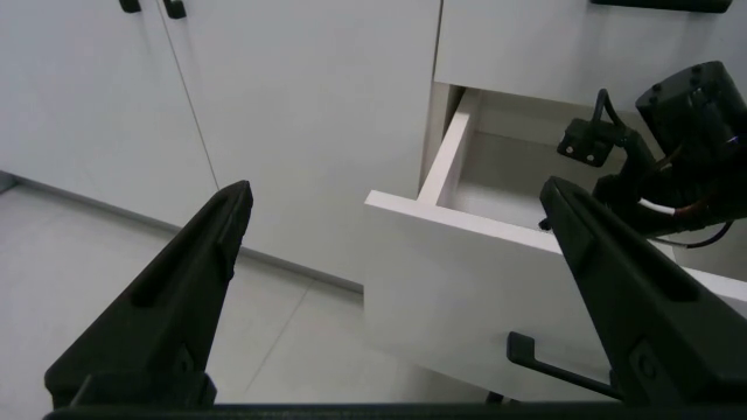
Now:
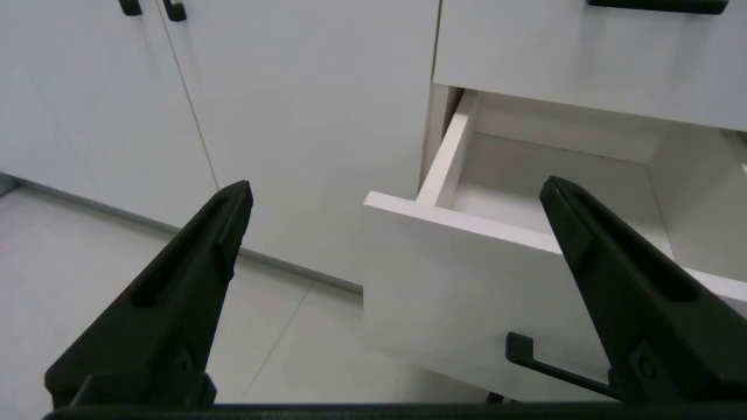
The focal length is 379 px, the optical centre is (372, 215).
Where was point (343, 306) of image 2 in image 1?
[343, 305]
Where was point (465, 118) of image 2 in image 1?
[466, 117]
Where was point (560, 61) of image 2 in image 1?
[562, 59]
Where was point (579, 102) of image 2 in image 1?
[581, 101]
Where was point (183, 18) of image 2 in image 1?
[183, 15]
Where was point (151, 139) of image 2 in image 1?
[150, 137]
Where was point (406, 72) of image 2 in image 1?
[407, 71]
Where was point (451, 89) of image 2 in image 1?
[452, 88]
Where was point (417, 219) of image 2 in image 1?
[418, 219]
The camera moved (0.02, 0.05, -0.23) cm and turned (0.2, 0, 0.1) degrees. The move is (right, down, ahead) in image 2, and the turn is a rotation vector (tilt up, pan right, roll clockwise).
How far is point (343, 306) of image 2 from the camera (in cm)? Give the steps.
Same point in image 1: (343, 305)
Lens distortion: small
Corrected for the turn = (343, 305) rotated by (-0.2, 0, -0.1) degrees = (343, 306)
Parallax in x = 343 - 343 = 0 px, too small to triangulate
Estimated depth ~ 76.7 cm
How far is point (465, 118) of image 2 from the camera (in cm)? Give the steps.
Same point in image 1: (466, 117)
Lens distortion: small
Corrected for the turn = (466, 117) rotated by (-0.2, 0, -0.1) degrees = (466, 118)
Parallax in x = 466 - 465 = 1 px, too small to triangulate
Estimated depth ~ 45.7 cm
